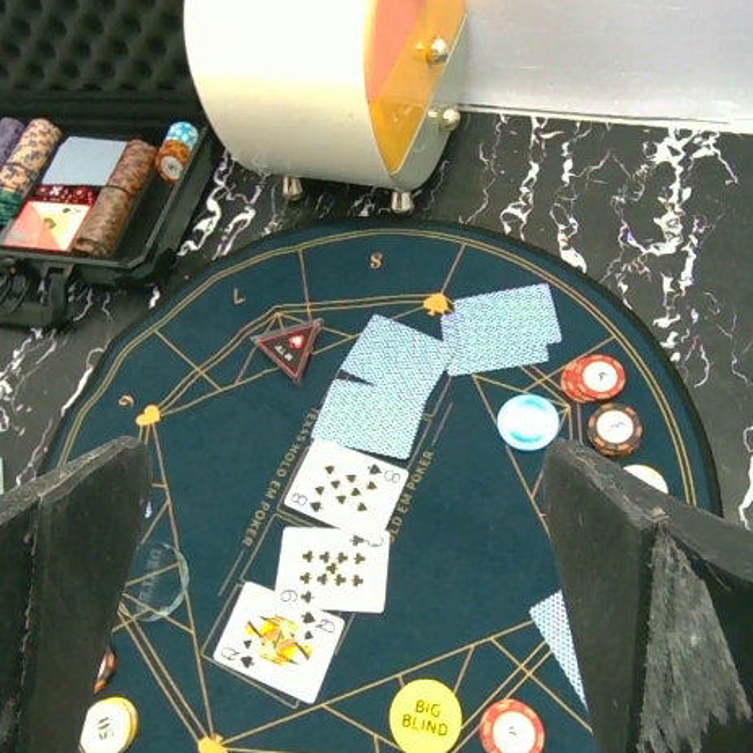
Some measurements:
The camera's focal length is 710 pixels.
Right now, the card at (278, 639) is 44 cm from the gripper tips.
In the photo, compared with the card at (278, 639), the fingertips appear higher.
